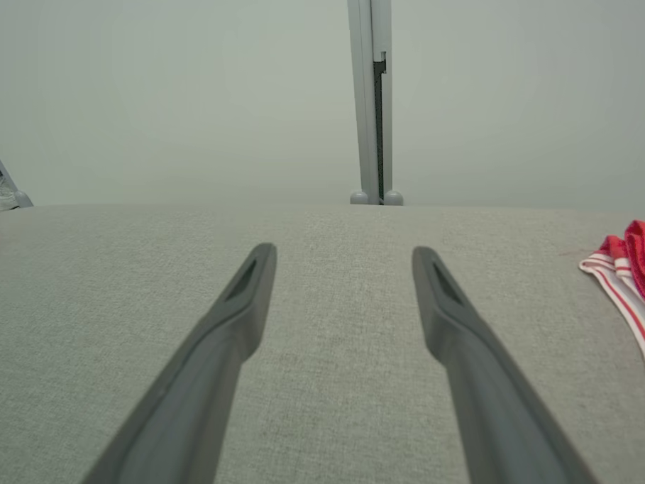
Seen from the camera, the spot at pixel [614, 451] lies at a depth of 15.9 centimetres.
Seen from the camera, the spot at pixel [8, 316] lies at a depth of 31.1 centimetres.
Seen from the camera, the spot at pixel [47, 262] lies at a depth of 38.4 centimetres.
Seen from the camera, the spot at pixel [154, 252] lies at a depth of 37.3 centimetres.
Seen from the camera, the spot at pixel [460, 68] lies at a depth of 54.4 centimetres.
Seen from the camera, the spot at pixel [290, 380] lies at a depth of 21.7 centimetres.
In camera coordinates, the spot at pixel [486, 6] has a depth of 48.8 centimetres.
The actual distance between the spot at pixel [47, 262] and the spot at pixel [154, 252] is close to 11.9 centimetres.
